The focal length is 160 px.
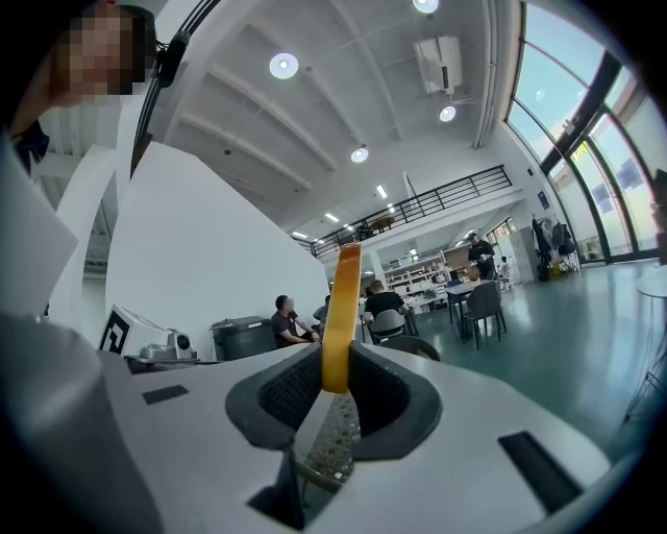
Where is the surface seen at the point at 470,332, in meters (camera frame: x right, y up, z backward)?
(1.892, -0.928, -1.709)

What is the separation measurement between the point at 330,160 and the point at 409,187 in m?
2.946

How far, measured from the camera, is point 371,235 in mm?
5248

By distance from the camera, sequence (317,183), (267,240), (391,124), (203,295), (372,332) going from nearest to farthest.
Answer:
(203,295) < (372,332) < (267,240) < (391,124) < (317,183)

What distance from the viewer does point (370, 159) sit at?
5.045m

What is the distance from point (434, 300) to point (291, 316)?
4051mm

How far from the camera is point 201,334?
123.7 cm

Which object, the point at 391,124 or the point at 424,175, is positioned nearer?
the point at 391,124

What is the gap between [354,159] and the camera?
13.209 feet

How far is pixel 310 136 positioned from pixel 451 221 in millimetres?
4904

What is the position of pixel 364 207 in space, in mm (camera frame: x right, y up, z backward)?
(1306, 2638, -6770)

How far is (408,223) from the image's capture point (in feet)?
14.493

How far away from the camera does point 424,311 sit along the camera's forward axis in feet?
13.853

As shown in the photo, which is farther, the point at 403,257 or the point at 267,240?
the point at 403,257

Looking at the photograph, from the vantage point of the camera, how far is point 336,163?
519.2 centimetres

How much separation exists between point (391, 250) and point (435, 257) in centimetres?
150.7

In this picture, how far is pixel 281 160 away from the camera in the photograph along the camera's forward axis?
14.657ft

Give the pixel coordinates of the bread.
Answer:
(339, 304)
